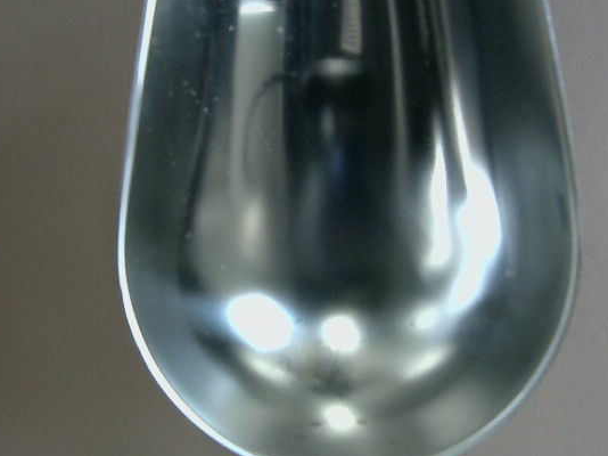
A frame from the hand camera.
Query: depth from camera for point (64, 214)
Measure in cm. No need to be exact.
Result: 21 centimeters
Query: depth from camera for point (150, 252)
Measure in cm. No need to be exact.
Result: 13 centimeters
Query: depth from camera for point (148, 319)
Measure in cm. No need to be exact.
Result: 12 centimeters
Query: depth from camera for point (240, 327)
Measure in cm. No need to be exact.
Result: 13 centimeters
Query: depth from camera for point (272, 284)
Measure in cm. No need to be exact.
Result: 13 centimeters
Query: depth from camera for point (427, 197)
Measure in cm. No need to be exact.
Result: 14 centimeters
